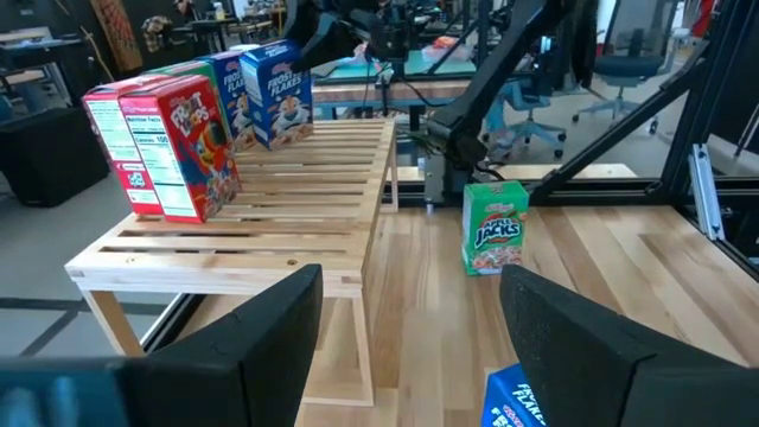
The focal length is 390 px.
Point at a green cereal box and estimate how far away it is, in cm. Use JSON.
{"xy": [496, 201], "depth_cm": 48.0}
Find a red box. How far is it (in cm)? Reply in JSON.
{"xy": [101, 99], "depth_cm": 32.6}
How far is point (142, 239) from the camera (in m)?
0.347
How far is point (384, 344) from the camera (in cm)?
44.0
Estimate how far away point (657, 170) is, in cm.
263.7
